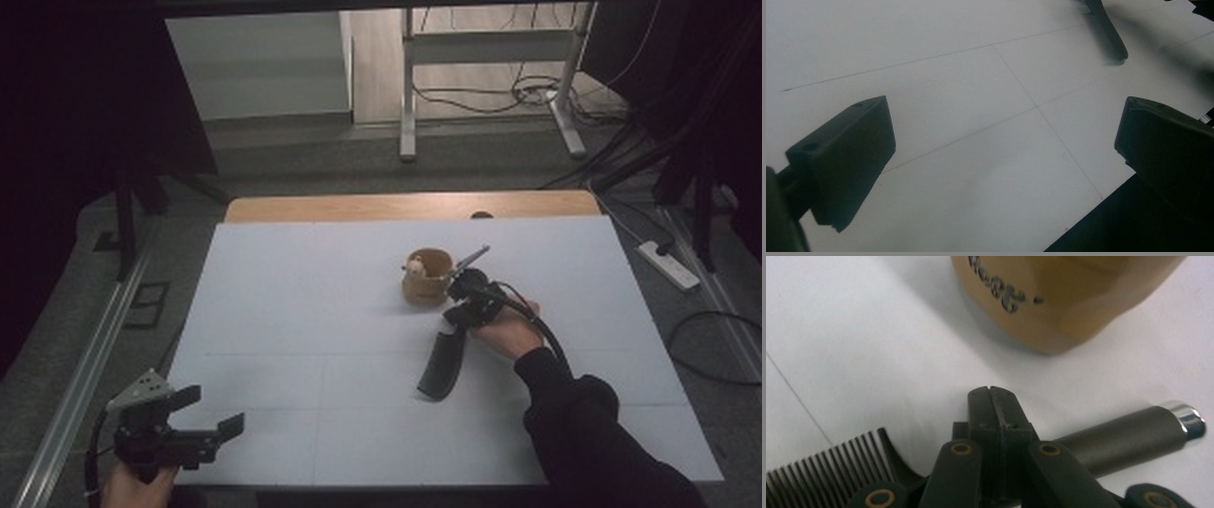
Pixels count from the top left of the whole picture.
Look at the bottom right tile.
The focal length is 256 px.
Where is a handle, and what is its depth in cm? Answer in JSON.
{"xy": [1129, 432], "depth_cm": 10.1}
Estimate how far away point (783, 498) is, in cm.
9.1
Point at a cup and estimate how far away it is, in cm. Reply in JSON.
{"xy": [1070, 297], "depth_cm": 7.3}
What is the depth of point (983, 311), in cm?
12.3
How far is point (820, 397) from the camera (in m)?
0.12
